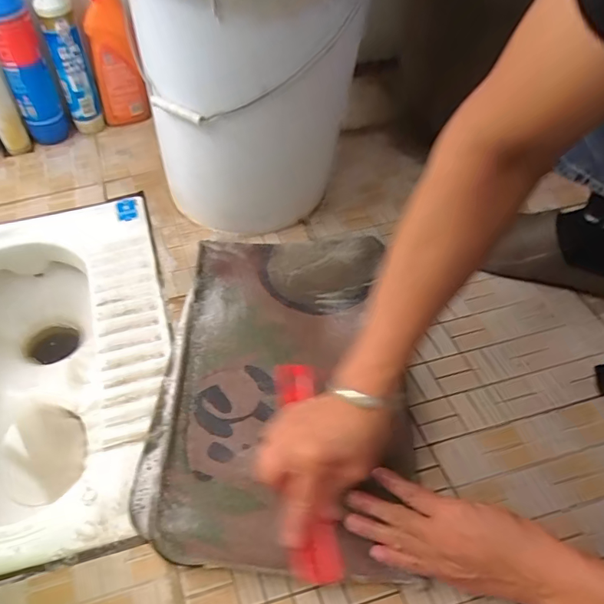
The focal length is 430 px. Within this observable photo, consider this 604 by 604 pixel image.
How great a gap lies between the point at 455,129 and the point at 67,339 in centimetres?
65.4

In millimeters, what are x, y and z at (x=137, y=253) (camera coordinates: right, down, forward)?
(-252, -69, 629)

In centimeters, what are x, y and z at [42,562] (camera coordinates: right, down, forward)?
(-25.3, 25.4, 34.9)

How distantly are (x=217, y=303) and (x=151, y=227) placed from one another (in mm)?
199

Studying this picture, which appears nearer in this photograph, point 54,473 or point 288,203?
point 54,473

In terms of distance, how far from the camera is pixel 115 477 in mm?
415

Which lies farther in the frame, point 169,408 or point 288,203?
point 288,203

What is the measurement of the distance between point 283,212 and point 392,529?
520 millimetres

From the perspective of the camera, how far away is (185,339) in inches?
20.59

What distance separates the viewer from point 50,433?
524 mm

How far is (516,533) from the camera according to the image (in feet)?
1.15

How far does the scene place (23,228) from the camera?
0.65m

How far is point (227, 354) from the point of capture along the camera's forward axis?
52.5cm

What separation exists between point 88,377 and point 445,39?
65.5 cm

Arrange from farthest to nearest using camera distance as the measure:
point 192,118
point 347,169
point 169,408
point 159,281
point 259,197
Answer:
1. point 347,169
2. point 259,197
3. point 159,281
4. point 192,118
5. point 169,408

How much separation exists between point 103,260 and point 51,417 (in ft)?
0.81

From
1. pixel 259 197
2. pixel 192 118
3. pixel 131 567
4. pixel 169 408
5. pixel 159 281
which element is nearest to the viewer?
pixel 131 567

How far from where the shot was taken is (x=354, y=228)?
27.32 inches

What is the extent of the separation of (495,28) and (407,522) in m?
0.57

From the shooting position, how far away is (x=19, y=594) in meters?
0.33

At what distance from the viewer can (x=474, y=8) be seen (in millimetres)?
591

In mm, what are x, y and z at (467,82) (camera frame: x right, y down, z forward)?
(211, -286, 680)

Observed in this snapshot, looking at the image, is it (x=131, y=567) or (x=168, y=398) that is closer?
(x=131, y=567)
